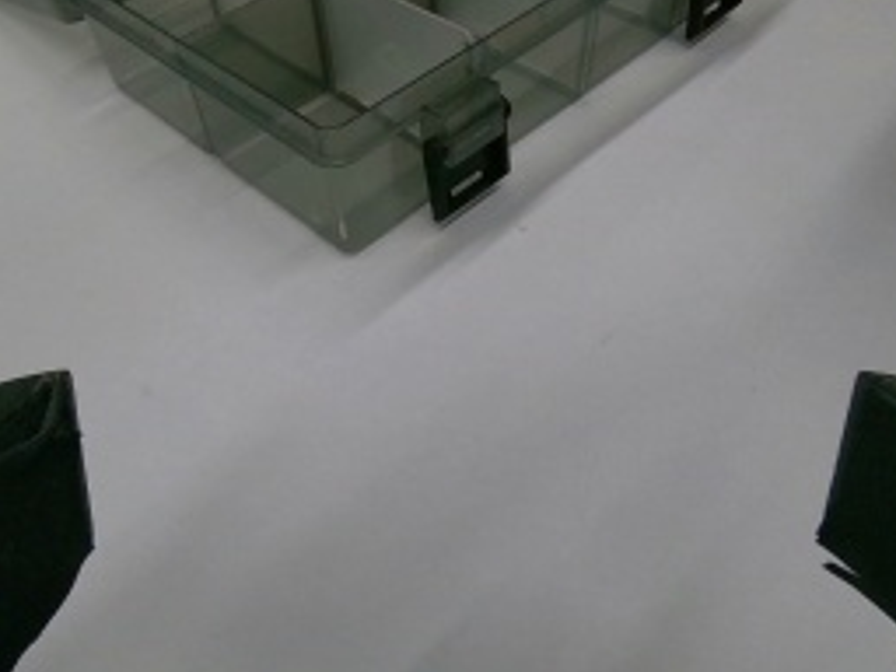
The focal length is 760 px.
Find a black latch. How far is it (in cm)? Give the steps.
Position in the image: (467, 138)
Edges: (467, 89), (467, 204)
Span in the image = 204 - 89 = 115 px
Actual span ~ 3.0 cm
Distance from the camera = focal length * actual span / span in the image = 760 * 3.0 / 115 = 19.8 cm
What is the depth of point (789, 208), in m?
0.21
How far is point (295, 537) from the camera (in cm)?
16.2
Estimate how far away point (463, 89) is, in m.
0.19
